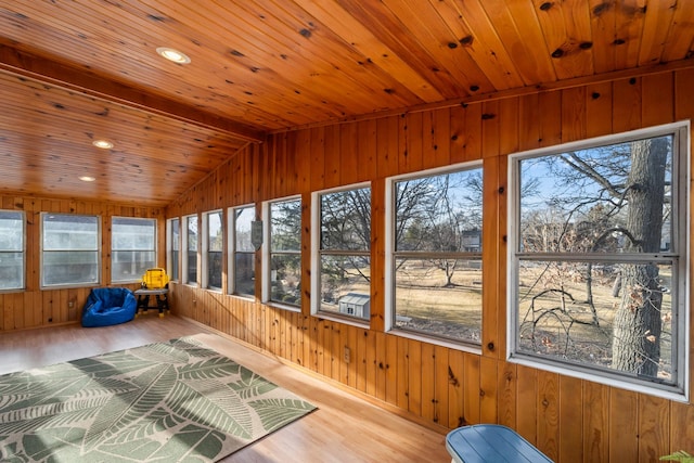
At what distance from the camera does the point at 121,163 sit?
14.7 ft

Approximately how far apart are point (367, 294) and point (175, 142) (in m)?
3.23

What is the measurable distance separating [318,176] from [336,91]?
1095 millimetres

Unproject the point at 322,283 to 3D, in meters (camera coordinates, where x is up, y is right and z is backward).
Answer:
(-0.60, -0.28, -3.55)

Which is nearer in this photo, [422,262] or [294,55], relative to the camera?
[294,55]

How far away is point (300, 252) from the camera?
3.73 metres

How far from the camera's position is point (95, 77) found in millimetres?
2619

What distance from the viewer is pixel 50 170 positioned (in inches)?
178

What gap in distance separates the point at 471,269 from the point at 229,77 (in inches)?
95.9

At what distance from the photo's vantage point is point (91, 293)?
6008 mm

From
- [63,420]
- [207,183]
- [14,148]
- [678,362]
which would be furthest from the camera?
[207,183]

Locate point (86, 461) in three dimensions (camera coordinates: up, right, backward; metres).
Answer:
(-1.54, -1.75, -2.06)

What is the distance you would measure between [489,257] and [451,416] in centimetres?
127

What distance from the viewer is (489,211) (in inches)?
87.9

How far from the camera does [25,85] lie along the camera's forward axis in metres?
2.68

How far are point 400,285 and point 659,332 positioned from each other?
1678mm

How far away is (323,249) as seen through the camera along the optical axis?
3.51 metres

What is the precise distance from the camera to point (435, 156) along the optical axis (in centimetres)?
252

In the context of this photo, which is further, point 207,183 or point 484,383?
point 207,183

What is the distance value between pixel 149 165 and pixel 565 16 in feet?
17.0

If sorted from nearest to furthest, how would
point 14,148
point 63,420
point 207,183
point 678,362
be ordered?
point 678,362 < point 63,420 < point 14,148 < point 207,183

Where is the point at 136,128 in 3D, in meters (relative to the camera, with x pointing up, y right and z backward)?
(1.21, -2.47, -3.59)

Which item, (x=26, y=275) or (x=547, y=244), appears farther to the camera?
(x=26, y=275)
